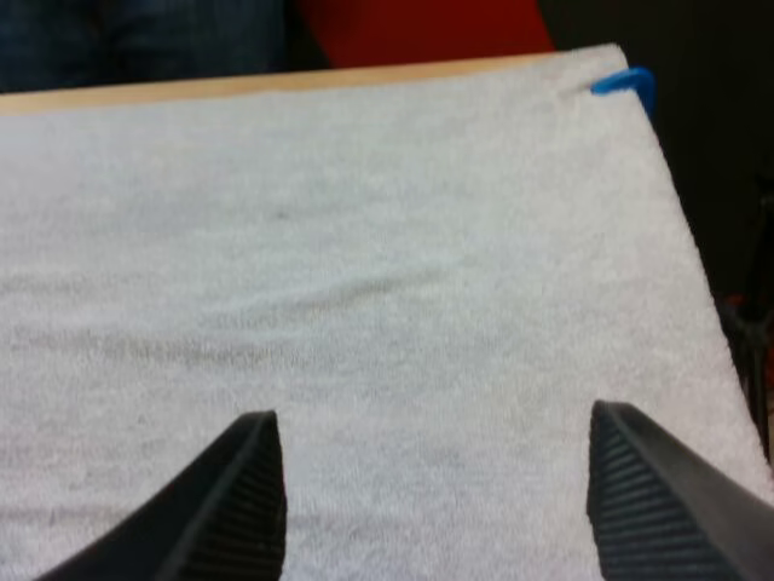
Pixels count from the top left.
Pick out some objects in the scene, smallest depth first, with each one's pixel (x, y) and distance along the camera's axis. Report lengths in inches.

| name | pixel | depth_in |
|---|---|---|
| white cloth | [433, 288] | 19.2 |
| blue plastic clip | [640, 79] | 25.2 |

